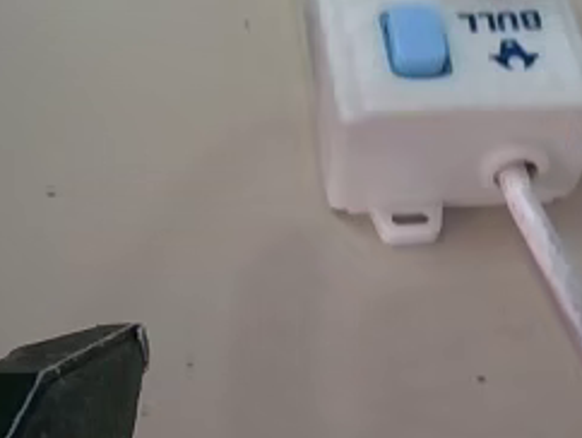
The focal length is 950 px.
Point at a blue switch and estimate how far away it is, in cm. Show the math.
Pixel: (417, 49)
Opposite edges: (383, 40), (446, 40)
Apparent span = 446 - 383 = 63 px
Real span ~ 1.2 cm
Depth = focal length * real span / apparent span = 950 * 1.2 / 63 = 18.1 cm
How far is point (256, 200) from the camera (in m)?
0.22
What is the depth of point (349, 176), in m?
0.20
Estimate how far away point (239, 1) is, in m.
0.26
